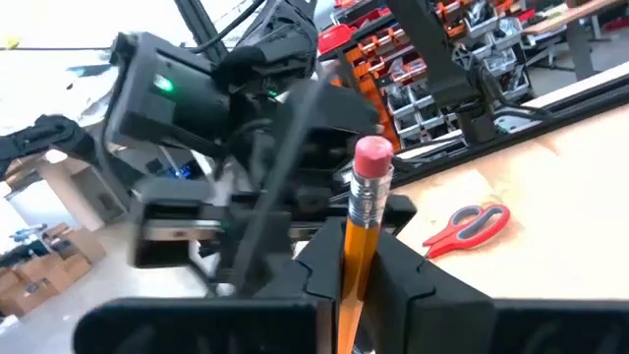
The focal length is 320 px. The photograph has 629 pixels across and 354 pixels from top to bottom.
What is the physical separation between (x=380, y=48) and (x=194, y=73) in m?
2.099

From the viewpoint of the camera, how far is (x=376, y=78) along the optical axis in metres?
2.234

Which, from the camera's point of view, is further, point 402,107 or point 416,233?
point 402,107

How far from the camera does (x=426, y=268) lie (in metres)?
0.068

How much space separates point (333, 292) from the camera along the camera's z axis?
6.1 cm

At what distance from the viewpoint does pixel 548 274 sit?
273 millimetres

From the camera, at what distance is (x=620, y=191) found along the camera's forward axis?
1.044 ft

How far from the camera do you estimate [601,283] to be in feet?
0.802

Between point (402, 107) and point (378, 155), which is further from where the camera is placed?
point (402, 107)

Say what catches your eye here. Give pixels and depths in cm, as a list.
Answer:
- orange pencil [366, 210]: 7.4 cm

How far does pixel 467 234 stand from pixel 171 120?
0.323 metres

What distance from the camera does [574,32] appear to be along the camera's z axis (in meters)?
2.012

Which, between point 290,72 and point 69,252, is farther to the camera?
point 69,252

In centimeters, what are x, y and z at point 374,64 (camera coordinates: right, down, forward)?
(41.1, -78.6, 218.1)

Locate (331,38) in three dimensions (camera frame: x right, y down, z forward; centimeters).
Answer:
(12.1, -103.9, 235.2)

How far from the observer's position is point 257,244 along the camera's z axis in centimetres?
15.4

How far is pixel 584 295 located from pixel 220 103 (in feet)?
1.024

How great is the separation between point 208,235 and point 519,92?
2201 mm
